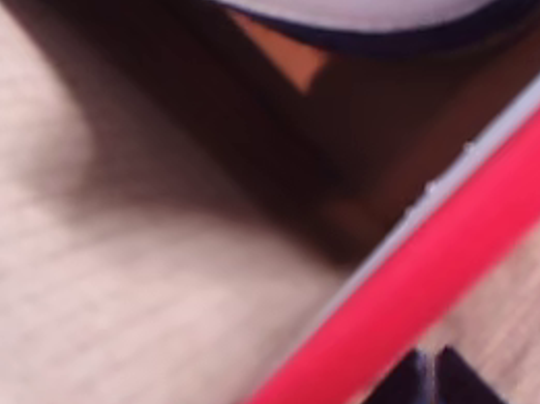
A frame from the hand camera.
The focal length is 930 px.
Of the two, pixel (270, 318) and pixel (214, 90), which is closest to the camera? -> Pixel (270, 318).
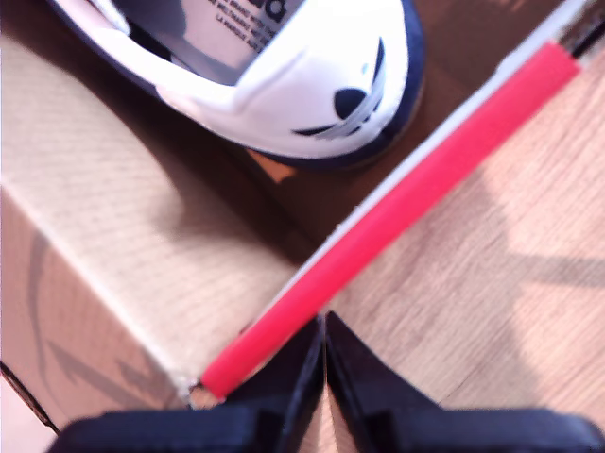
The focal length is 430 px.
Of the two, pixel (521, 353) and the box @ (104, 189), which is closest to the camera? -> The box @ (104, 189).
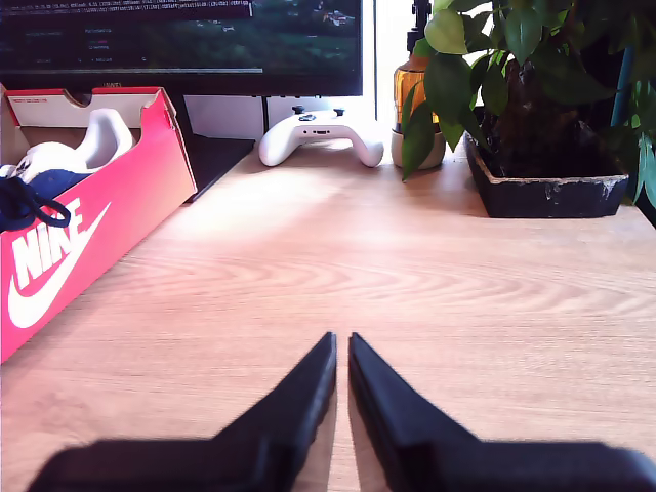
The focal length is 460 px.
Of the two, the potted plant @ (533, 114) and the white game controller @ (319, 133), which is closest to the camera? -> The potted plant.
